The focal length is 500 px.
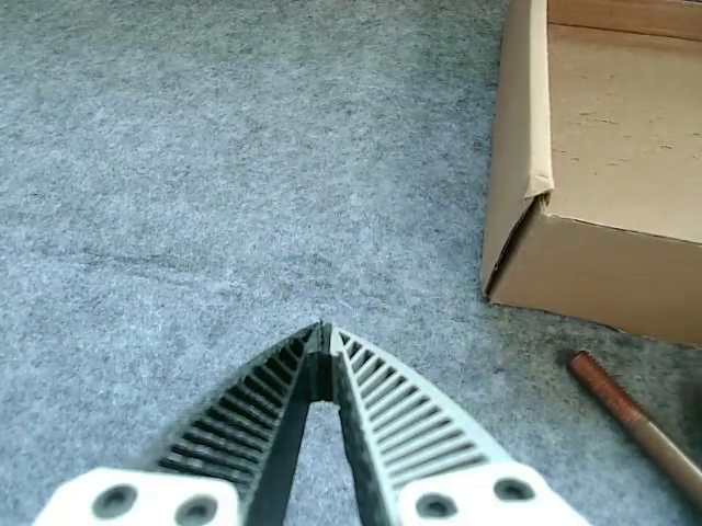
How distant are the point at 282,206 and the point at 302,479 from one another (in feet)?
0.335

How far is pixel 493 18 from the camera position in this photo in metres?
0.265

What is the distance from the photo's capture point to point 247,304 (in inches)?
7.08

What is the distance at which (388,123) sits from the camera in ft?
0.739

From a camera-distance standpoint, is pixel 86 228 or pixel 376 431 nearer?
pixel 376 431

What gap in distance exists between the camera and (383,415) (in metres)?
0.094

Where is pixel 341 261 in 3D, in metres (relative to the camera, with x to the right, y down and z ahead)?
(0.000, 0.002, 0.189)

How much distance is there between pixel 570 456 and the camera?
6.16 inches

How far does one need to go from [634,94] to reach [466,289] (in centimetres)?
12.9

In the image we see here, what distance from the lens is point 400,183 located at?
208 millimetres

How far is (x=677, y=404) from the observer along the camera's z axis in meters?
0.164

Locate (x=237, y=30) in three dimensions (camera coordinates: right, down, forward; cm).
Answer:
(-5.4, -11.7, 25.8)

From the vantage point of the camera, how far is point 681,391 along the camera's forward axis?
0.546 ft

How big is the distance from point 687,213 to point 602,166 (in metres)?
0.036

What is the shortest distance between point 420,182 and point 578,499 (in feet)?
0.411

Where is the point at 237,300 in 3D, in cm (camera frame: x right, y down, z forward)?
(-3.8, 1.6, 18.1)

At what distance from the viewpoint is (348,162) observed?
21.3 centimetres

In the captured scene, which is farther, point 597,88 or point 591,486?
point 597,88

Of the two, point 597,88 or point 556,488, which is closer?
point 556,488

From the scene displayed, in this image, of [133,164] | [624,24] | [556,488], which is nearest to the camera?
[556,488]

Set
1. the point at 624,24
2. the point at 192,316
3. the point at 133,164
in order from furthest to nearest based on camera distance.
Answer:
the point at 624,24, the point at 133,164, the point at 192,316

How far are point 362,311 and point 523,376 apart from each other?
5.9 cm

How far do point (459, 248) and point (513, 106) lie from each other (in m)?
0.054
